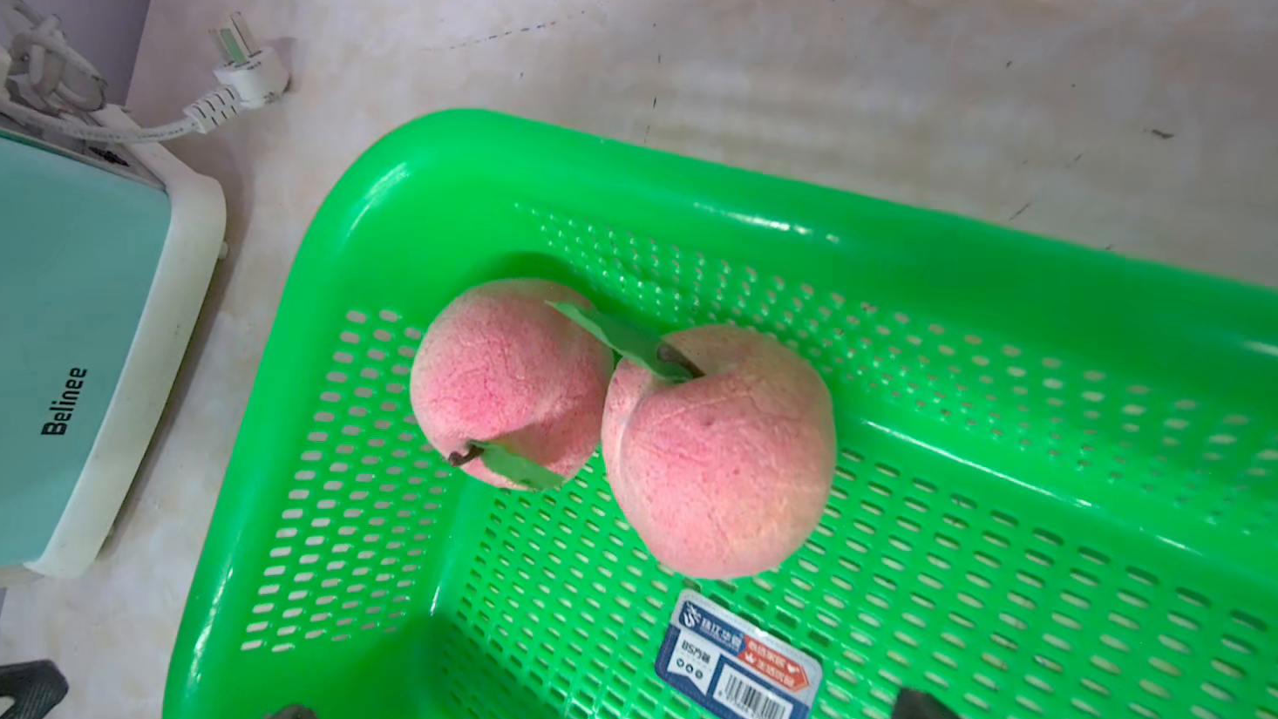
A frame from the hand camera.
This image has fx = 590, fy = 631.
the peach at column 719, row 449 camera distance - 6 in
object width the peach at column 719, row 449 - 3 in
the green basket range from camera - 7 in
